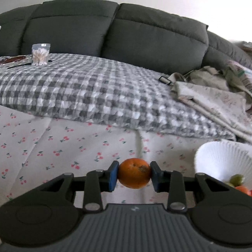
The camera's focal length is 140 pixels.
How far away does the spot at pixel (151,149) sit from the point where this was shot? Give it in centimeters.
Answer: 27.2
For this image, determine the depth of the cherry-print cloth located at (39,147). Give it in centimeters.
Answer: 22.3
Is the spot at pixel (52,133) in excess of 13 cm from the lens? Return a boolean.
Answer: true
Checking: how far is the spot at pixel (103,103) from my camera right now? Give it in centimeters.
Answer: 30.9
For this image, determine the depth of the spot at pixel (166,157). Give it in centimeters.
Answer: 26.4
How much deeper does the spot at pixel (127,8) sit in the image than the spot at pixel (70,103)? Give it in centimeters.
Answer: 40.2
What's the range from the camera to the spot at pixel (89,49)? Give it in centimeters.
Answer: 71.5
What's the length of the vector from the cherry-print cloth located at (39,147) to the spot at pixel (52,133)? Give it in centimeters.
Answer: 4.3
